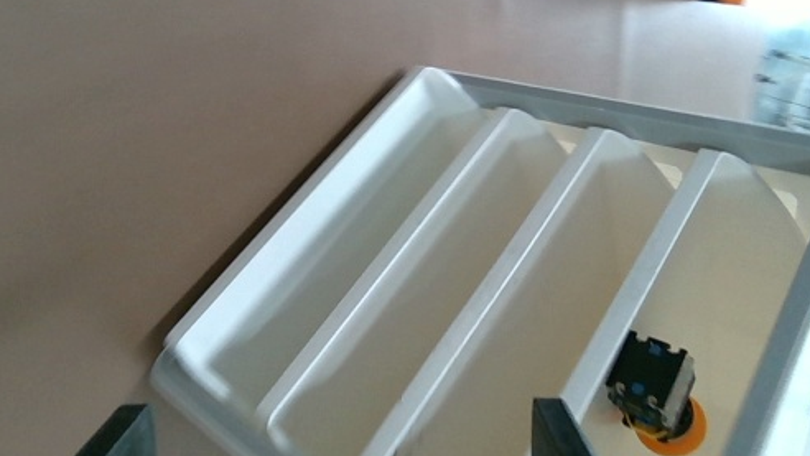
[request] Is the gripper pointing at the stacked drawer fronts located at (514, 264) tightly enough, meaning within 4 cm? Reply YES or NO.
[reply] NO
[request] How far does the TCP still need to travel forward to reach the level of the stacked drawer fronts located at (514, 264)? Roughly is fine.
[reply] About 19 cm, forward only.
